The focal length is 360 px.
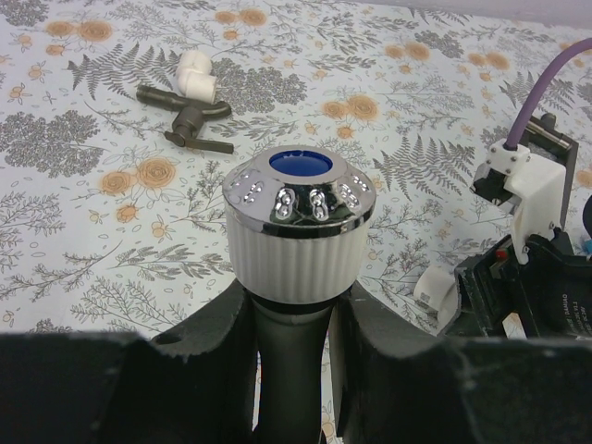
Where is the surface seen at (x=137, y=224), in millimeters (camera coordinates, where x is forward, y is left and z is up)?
(359, 163, -1)

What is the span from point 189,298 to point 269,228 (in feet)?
0.92

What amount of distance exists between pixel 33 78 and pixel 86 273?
0.26m

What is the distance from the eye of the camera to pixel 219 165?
408 mm

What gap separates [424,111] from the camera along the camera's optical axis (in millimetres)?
509

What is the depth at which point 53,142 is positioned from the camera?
38.3cm

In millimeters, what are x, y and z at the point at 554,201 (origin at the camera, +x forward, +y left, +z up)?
(257, -181, 16)

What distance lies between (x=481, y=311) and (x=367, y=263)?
14.3cm

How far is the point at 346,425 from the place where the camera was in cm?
11.0

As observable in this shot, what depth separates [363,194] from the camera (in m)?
0.09

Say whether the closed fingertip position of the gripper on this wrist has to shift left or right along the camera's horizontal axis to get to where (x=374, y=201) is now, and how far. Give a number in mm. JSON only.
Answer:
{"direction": "right", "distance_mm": 21}

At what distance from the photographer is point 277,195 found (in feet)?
0.28

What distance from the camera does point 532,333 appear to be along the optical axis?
0.837ft

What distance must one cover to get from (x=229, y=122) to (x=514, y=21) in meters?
0.59

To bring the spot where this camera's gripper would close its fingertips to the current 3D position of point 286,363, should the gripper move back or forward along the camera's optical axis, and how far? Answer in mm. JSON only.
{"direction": "back", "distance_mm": 42}

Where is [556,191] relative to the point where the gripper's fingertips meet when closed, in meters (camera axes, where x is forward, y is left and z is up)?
(0.104, -0.182, 0.042)

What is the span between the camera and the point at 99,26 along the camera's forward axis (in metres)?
0.47

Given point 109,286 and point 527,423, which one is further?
point 109,286

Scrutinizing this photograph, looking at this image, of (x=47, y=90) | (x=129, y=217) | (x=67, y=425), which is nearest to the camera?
(x=67, y=425)

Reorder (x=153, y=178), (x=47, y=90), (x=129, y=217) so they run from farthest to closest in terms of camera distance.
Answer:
(x=47, y=90) > (x=153, y=178) > (x=129, y=217)

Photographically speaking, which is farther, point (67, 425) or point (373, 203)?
point (373, 203)

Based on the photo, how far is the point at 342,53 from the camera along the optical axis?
1.749 ft

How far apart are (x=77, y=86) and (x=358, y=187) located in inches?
17.96

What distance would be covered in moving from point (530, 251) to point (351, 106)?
30.5cm

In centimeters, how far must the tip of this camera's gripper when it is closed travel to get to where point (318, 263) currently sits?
6.2

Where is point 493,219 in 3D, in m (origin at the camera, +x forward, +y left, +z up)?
(0.444, -0.237, 0.004)

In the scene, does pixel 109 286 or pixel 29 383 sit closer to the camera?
pixel 29 383
